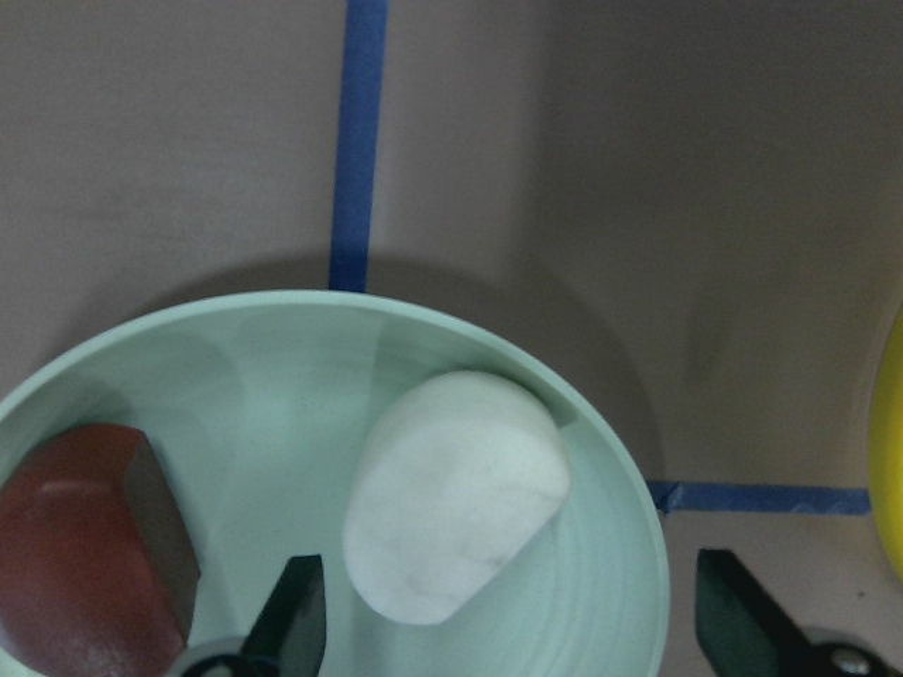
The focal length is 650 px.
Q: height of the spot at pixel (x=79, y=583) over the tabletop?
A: It's 1.6 in up.
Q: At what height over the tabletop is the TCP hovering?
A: The drop is 1.6 in.
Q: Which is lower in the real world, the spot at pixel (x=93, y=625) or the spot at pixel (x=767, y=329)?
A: It's the spot at pixel (x=767, y=329).
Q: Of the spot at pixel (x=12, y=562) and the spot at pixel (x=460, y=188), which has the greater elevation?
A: It's the spot at pixel (x=12, y=562).
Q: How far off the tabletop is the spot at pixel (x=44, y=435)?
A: It's 0.7 in up.
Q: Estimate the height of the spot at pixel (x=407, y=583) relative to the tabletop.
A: It's 1.6 in up.
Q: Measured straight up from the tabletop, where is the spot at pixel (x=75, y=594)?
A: Its height is 1.6 in.
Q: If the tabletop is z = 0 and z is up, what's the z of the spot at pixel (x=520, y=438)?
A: It's 1.4 in up.
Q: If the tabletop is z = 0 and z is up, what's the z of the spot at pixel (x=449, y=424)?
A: It's 1.3 in up.
